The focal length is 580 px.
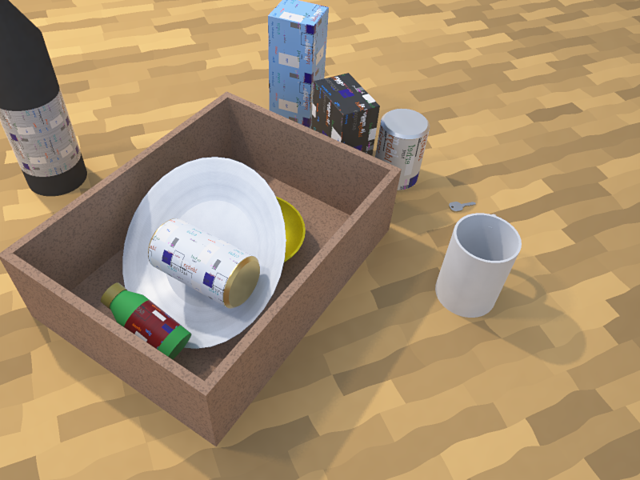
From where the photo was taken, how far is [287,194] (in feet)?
2.951

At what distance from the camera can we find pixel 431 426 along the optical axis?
66.0cm

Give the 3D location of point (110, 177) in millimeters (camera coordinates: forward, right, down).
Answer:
(734, -267, -80)

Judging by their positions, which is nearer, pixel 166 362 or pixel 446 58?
pixel 166 362

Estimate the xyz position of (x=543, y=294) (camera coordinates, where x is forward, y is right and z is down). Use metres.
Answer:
(0.797, 0.310, 0.075)

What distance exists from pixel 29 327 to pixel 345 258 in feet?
1.327

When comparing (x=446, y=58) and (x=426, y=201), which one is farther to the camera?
(x=446, y=58)

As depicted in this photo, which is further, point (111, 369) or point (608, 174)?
point (608, 174)

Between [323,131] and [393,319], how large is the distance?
30.0cm

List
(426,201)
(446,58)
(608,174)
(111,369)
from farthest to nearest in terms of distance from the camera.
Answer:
1. (446,58)
2. (608,174)
3. (426,201)
4. (111,369)

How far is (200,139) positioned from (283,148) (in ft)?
0.405

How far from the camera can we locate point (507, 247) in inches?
29.08

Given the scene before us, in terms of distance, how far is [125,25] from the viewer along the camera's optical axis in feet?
4.014

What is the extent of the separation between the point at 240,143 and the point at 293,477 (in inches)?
20.30

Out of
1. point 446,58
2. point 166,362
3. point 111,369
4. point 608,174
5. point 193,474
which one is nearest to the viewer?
point 166,362

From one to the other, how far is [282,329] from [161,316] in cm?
14.4

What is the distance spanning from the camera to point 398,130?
848 mm

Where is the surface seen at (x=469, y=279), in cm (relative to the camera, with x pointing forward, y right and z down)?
(71.1, 18.4, 4.9)

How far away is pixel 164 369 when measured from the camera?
22.09 inches

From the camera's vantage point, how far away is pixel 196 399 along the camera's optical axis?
564 mm

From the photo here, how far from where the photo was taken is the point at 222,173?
0.731m

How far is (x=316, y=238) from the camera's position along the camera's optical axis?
2.758 feet

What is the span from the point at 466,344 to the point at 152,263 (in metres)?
0.404
